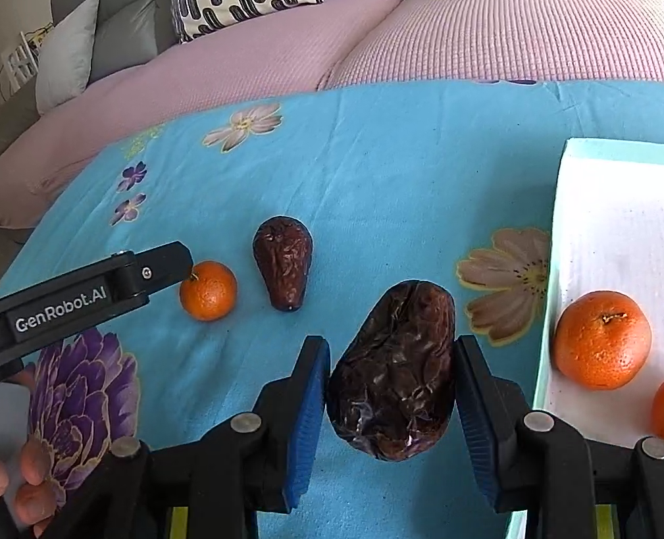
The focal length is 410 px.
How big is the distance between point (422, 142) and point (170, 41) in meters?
1.119

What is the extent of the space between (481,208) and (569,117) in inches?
4.45

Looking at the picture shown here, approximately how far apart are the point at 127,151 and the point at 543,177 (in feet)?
1.519

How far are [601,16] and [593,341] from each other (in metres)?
0.432

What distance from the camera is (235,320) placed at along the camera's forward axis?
0.226 meters

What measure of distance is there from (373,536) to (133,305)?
122 mm

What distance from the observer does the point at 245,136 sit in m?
0.365

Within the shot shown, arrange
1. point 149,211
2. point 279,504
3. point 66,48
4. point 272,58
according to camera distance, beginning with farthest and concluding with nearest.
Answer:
point 66,48
point 272,58
point 149,211
point 279,504

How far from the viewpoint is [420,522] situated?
12.8 cm

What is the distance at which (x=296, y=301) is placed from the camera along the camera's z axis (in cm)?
21.0

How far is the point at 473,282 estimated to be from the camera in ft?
0.623

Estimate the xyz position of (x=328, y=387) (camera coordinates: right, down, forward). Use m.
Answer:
(-0.001, 0.033, 0.110)

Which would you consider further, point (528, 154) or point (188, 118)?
point (188, 118)

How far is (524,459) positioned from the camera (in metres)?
0.067

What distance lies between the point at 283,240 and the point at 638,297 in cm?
18.3

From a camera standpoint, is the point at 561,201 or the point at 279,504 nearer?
the point at 279,504

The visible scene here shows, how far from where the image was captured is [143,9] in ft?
3.317

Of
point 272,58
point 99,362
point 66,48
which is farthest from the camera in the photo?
point 66,48

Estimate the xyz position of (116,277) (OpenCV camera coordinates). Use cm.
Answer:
(-7.8, 0.4, 13.1)

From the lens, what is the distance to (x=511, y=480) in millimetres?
63

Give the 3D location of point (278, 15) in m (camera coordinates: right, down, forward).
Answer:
(-0.125, -0.508, 0.697)

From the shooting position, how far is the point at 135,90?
27.33 inches

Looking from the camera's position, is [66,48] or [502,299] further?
[66,48]
